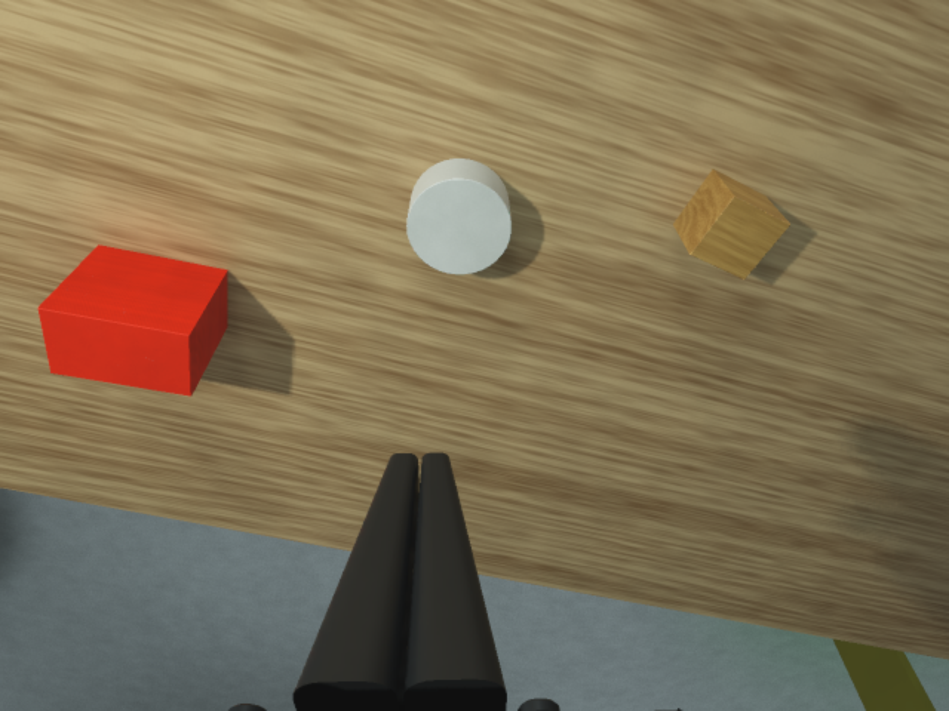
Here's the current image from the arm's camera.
Prompt: Point (37, 97) or the block at (135, 320) — which is the hand nearer to?
Response: The block at (135, 320).

Prompt: How big is the gap between the gripper tips and the cylinder?
Response: 23.4 centimeters.

Prompt: what's the side-to-side gap from the fingers to the block at (730, 224)
Response: 15.0 centimeters to the right.

Prompt: Let me know the depth of the block at (730, 224).
Response: 34.0 centimeters.

Prompt: Which is nearer the gripper, point (647, 418) or point (565, 212)?
Response: Point (565, 212).

